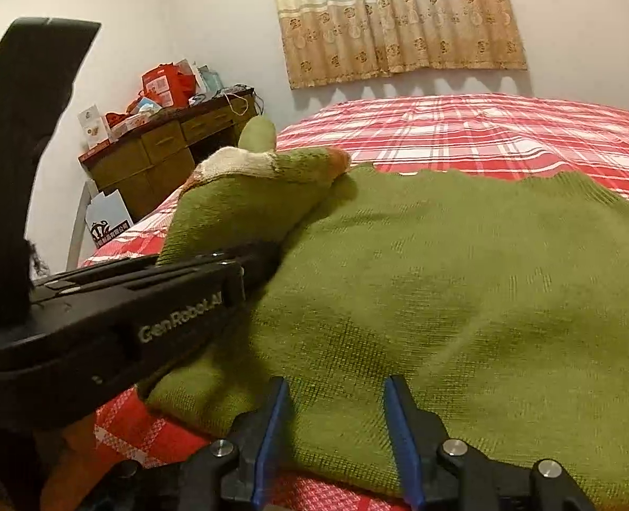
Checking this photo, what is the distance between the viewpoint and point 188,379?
5.10 inches

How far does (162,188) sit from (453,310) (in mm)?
1625

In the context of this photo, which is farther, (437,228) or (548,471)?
(437,228)

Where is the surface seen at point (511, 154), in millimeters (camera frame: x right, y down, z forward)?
(229, -128, 326)

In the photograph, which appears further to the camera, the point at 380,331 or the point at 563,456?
the point at 380,331

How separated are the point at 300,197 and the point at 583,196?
0.667ft

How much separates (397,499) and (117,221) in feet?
6.17

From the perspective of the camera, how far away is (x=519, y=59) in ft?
4.40

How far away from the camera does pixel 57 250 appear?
1346 millimetres

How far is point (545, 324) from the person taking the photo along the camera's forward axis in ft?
0.32

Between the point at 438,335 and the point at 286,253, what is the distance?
0.09m

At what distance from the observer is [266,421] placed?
0.271 feet

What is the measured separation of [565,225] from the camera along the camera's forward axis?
5.92 inches

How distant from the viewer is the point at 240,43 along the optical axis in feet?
6.38

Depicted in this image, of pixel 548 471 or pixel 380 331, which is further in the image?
pixel 380 331

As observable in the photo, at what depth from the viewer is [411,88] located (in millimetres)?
1772

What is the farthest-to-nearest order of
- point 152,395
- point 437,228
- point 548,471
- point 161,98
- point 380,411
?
point 161,98
point 437,228
point 152,395
point 380,411
point 548,471

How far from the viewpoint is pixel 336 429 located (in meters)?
0.10

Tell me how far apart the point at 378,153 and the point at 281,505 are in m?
0.41

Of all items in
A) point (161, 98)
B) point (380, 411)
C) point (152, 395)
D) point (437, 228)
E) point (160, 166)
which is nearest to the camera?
point (380, 411)

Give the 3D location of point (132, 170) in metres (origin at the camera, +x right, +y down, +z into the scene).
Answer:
(-0.904, -0.454, 1.425)

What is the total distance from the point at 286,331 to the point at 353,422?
0.147 ft

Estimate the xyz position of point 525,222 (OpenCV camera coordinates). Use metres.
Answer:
(0.121, -0.023, 0.161)
